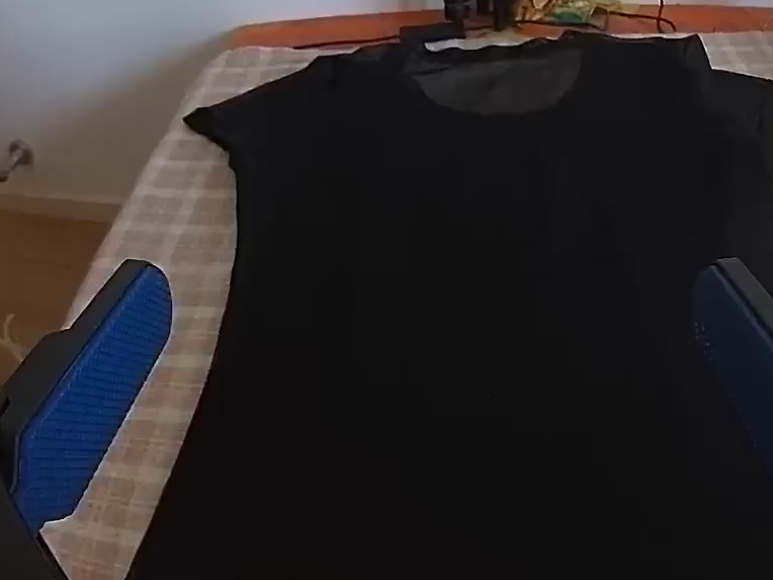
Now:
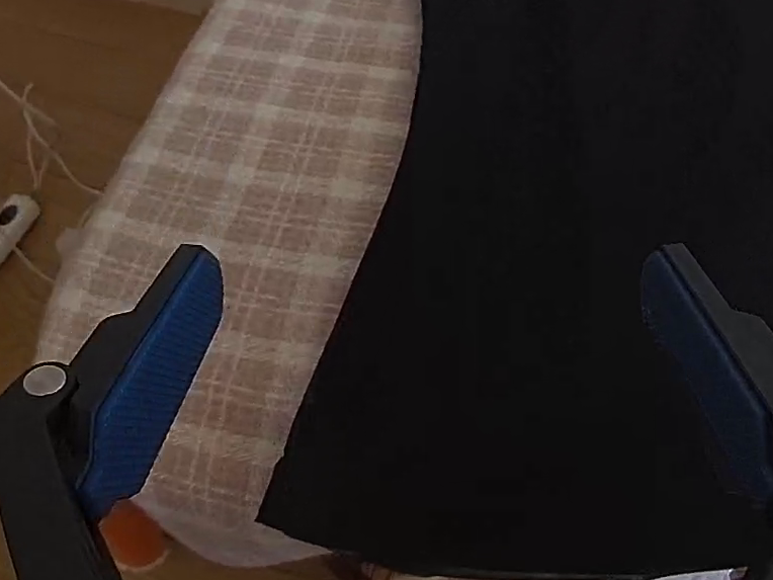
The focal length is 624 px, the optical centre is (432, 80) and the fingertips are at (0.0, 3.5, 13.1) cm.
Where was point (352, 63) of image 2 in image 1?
[183, 306]
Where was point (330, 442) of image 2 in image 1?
out of view
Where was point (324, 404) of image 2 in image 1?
[148, 571]
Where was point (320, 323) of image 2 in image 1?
[144, 516]
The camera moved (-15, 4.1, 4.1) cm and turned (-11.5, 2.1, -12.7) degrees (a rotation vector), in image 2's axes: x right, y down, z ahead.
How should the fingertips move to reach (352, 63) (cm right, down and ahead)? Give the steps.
In image 1: (183, 306)
Lens distortion: too large to triangulate
Depth by eye: about 32.8 cm
Right of the camera = (x - centre x) * depth / focal length = (352 - 432) * 32.8 / 624 = -4.2 cm
Down from the camera = (y - centre y) * depth / focal length = (63 - 80) * 32.8 / 624 = -0.9 cm
From the fingertips = (right, down, depth) - fingertips = (-4.2, -0.9, 32.8) - (0.0, 3.5, 13.1) = (-4.2, -4.4, 19.7) cm
Would closing now pinch that exact spot? no
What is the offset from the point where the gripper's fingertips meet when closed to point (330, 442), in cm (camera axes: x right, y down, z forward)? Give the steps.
In image 1: out of view, so can't triangulate
Depth by eye: about 18.1 cm
Right of the camera: about -3.4 cm
Down from the camera: about 12.1 cm
From the fingertips = (right, down, depth) - fingertips = (-3.4, 12.1, 18.1) - (0.0, 3.5, 13.1) = (-3.4, 8.6, 5.0) cm
Would closing now pinch that exact spot? no
